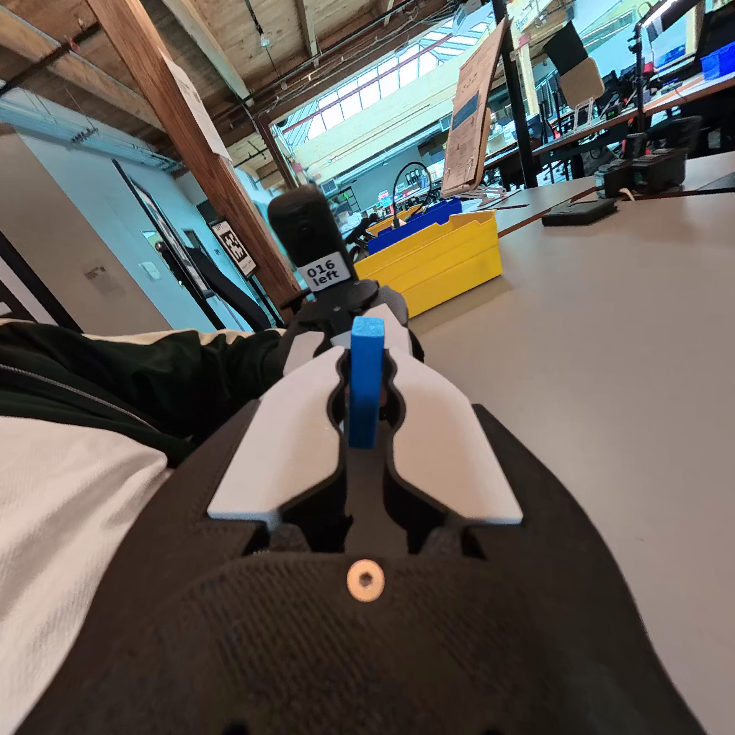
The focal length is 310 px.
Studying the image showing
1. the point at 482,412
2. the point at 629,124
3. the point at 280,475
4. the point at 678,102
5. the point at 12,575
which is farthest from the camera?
the point at 629,124

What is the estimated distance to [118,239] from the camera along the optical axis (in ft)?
11.627

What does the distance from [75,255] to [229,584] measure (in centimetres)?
460.1

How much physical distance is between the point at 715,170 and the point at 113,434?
922mm

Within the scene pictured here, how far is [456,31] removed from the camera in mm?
4723

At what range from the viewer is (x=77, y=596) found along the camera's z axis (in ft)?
0.593

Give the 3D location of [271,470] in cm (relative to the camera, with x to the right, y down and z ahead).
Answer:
(-2.3, 2.4, 7.3)

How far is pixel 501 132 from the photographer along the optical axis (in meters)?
4.766

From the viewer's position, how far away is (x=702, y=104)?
4.895 feet

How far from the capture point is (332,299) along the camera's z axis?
260 millimetres

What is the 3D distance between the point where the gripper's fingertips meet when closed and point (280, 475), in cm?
8.3

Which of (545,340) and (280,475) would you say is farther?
(545,340)

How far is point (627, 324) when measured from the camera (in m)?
0.287

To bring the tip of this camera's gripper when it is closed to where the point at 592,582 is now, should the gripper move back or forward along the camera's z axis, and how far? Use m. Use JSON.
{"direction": "back", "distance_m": 0.091}

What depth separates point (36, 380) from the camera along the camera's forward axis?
299 mm

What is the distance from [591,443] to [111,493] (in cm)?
36.3

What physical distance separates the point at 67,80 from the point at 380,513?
5272 millimetres

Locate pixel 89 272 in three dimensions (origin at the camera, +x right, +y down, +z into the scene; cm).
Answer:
(-301.9, -103.0, 335.2)

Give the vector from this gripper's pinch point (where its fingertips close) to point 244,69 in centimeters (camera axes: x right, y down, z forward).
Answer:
(-179.2, -433.2, 434.5)

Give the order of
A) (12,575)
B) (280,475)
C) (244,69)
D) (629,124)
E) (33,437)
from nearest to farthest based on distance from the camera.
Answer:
(280,475), (12,575), (33,437), (629,124), (244,69)

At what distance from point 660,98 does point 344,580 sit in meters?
2.715

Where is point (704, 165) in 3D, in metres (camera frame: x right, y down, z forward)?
(0.587, -0.351, 0.536)

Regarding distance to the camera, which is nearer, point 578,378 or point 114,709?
point 114,709

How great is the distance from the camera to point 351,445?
0.153 metres

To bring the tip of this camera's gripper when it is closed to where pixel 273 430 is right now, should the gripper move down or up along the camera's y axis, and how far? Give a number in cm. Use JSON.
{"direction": "down", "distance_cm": 2.4}

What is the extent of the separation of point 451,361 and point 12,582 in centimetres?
38.3

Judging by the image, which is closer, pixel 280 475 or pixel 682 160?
pixel 280 475
